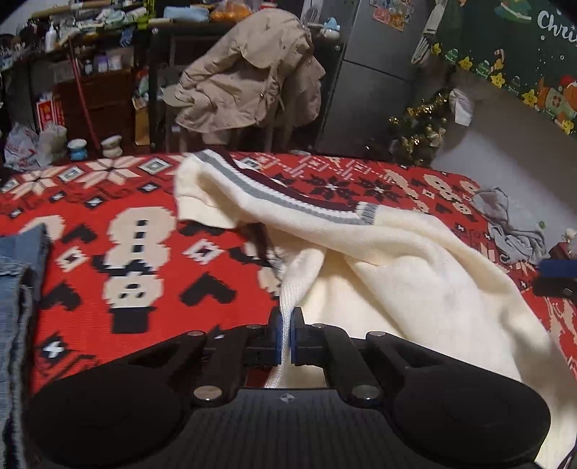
viewer distance to the cream sweater at (397,274): 6.6 inches
pixel (323,56) depth estimate: 45.6 inches
point-to-point distance the cream sweater at (397,274)–the red blanket at (144,217): 9.2 inches
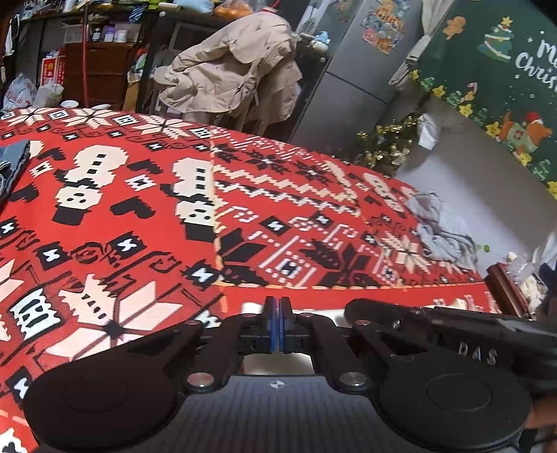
viewer distance to the beige coat at (233,70): 29.9 inches
the red patterned cloth at (146,216) depth estimate: 8.5 inches
point-to-point distance the beige coat at (233,70)–pixel (418,359): 38.3 inches
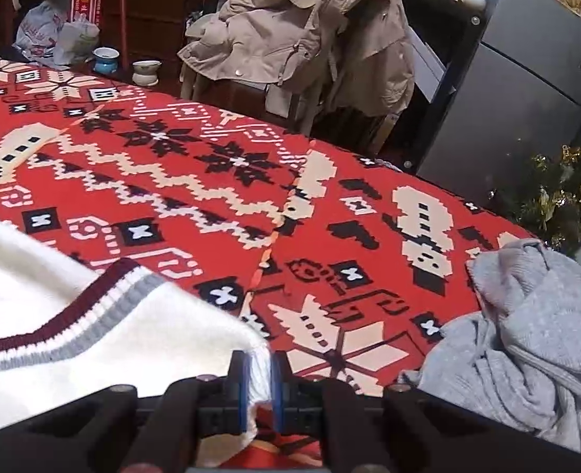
viewer distance to pixel (149,284): 6.4 inches
pixel (514,140) depth estimate: 49.2 inches
point-to-point distance pixel (514,140)–the crumpled pale grey knitted garment at (530,341): 51.4 inches
